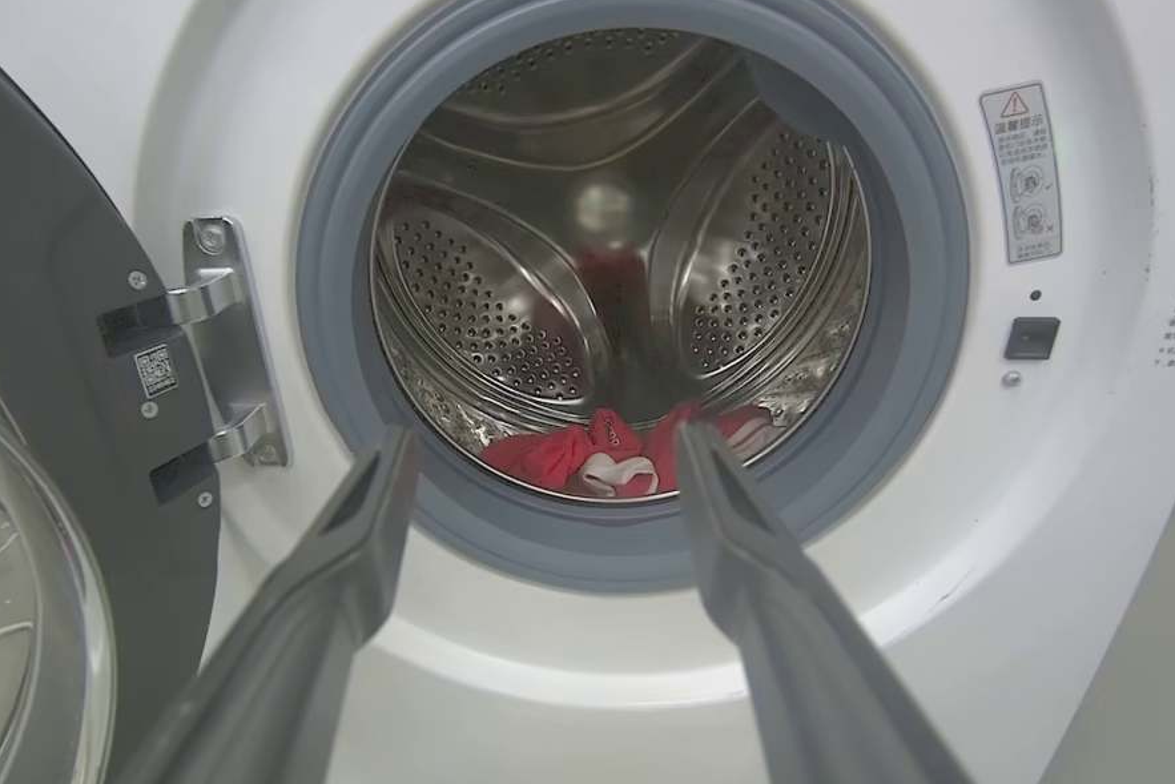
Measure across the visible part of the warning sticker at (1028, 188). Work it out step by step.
True size ≈ 8.1 cm
Edges: (1011, 88), (1041, 257)
Apparent size = √((1041 - 1011)² + (257 - 88)²) = 172 px
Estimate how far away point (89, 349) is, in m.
0.26
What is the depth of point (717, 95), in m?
0.61
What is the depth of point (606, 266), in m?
0.70
